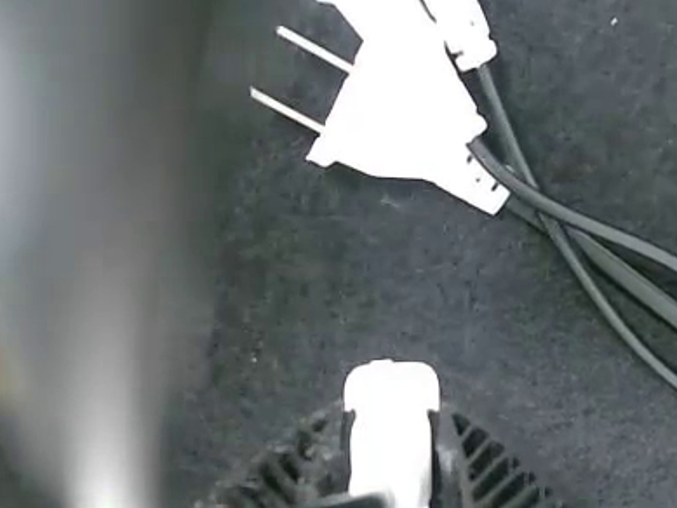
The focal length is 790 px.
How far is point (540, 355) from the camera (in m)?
0.171
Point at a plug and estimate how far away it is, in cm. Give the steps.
Location: (404, 119)
Edges: (370, 174), (409, 37)
Size in pixels = sqrt((409 - 370)**2 + (174 - 37)**2) = 142 px
Physical size ~ 2.7 cm
Distance from the camera = focal length * physical size / size in pixels = 790 * 2.7 / 142 = 15.0 cm
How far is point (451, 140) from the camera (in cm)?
15.1
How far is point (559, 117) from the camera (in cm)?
15.7
